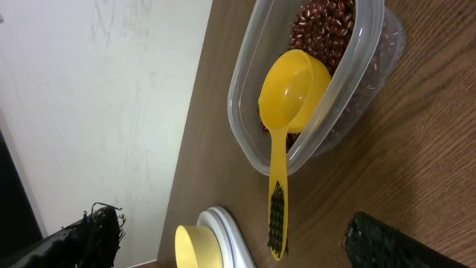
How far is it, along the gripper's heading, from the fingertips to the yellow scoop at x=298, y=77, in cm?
13.7 cm.
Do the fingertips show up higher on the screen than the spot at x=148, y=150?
No.
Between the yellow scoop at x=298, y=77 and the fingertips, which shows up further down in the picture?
The fingertips.
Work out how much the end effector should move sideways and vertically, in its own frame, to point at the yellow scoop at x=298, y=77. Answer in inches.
2.1 in to the right and 1.1 in up.
